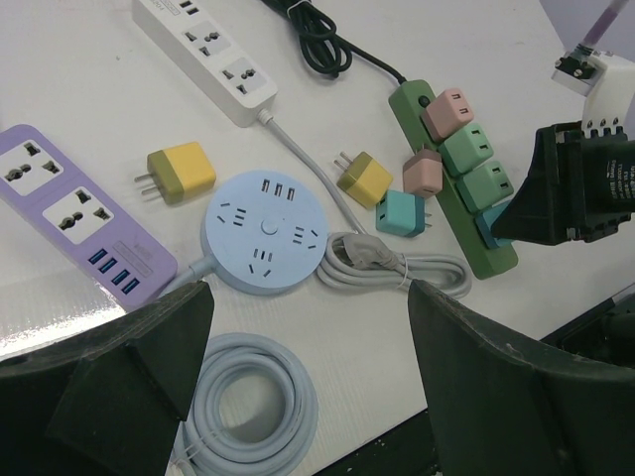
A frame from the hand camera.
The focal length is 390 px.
Across the image, toward the teal plug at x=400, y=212, which way does the round blue power strip need to go? Left or right?
right
Would advancing the gripper 30cm along its pointing direction leave the fingertips short of the point level with the teal plug? Reply YES or NO.
NO
